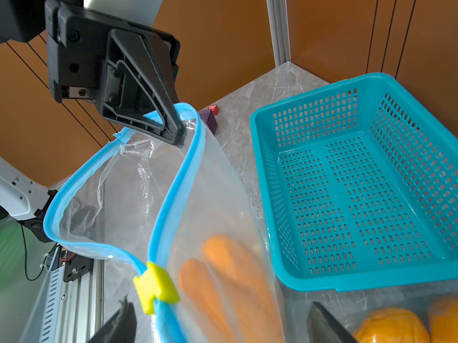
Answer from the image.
the teal basket at pixel (x=386, y=208) fingertip range - 390 mm
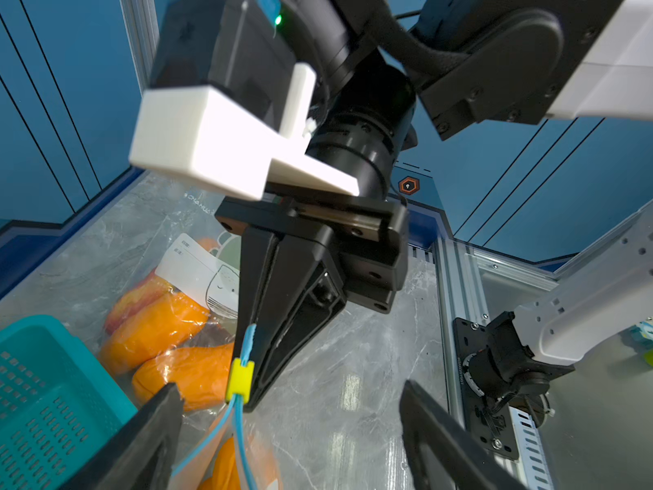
the teal basket at pixel (x=21, y=409) fingertip range - 441 mm
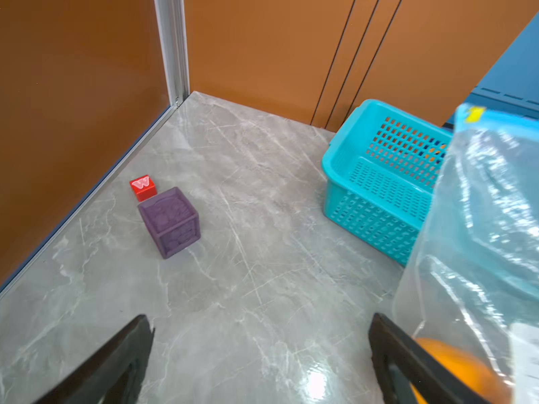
the purple cube at pixel (x=170, y=216) fingertip range - 216 mm
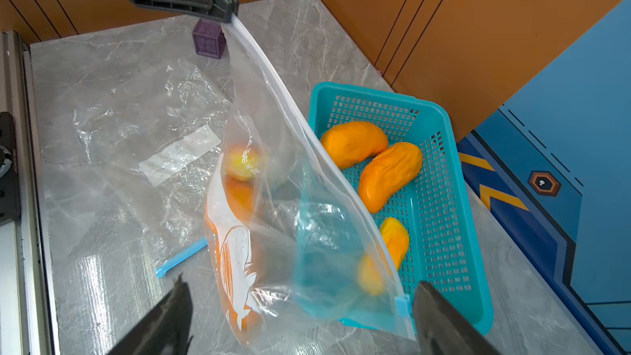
the teal basket at pixel (x=431, y=208) fingertip range - 449 mm
